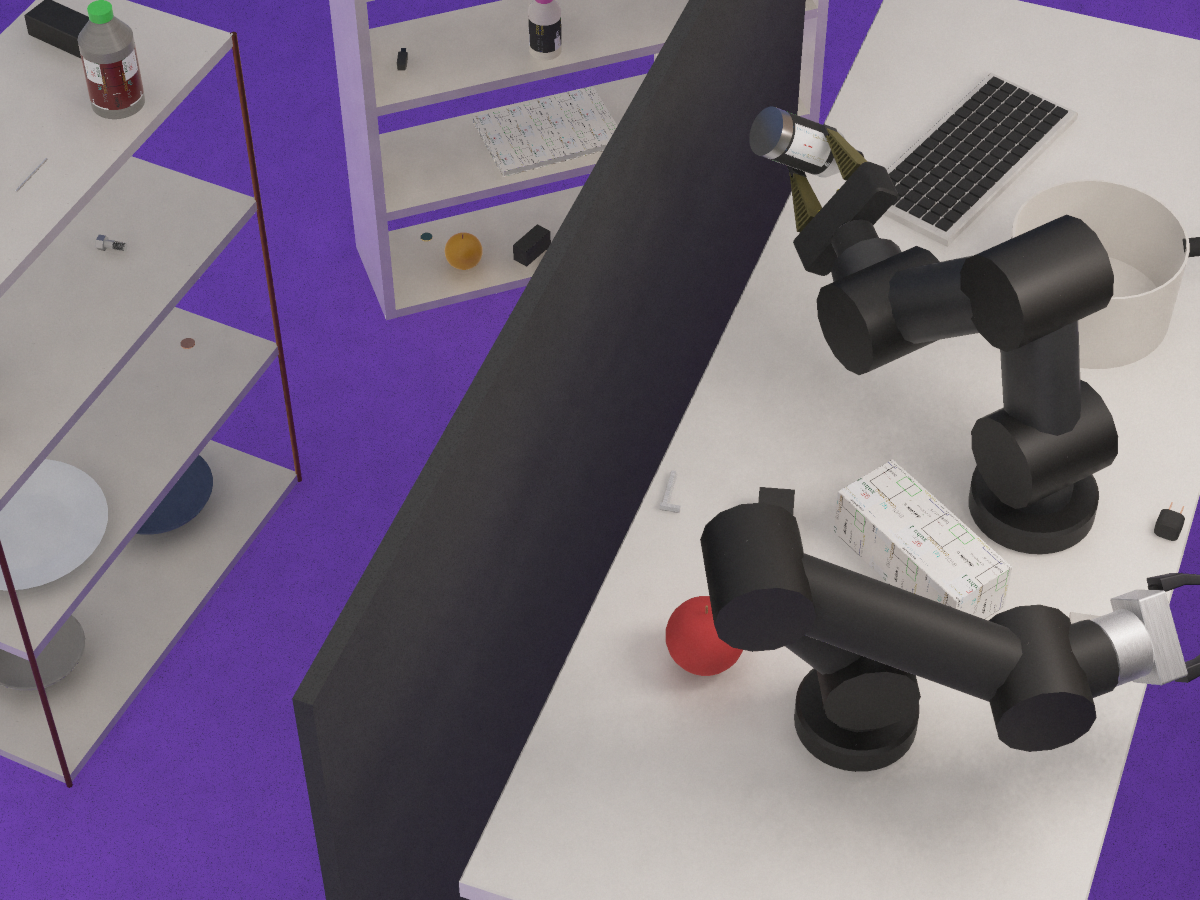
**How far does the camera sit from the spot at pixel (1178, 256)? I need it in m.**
2.77

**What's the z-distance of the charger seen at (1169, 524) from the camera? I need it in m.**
2.57

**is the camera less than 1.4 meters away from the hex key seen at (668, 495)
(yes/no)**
no

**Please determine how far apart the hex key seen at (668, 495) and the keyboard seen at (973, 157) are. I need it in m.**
0.67

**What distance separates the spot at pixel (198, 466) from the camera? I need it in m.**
3.74

